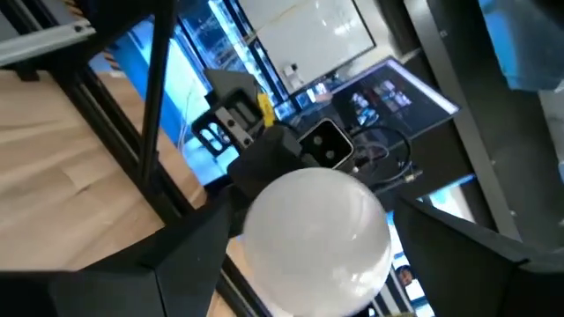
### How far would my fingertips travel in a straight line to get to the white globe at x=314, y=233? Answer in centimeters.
I estimate 1.0 centimeters.

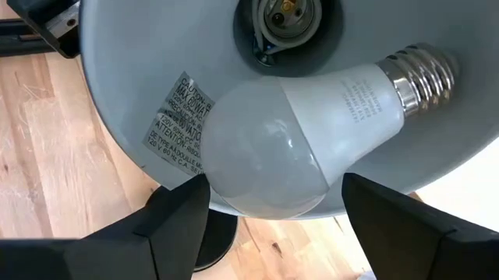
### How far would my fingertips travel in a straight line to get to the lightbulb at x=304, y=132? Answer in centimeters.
I estimate 3.1 centimeters.

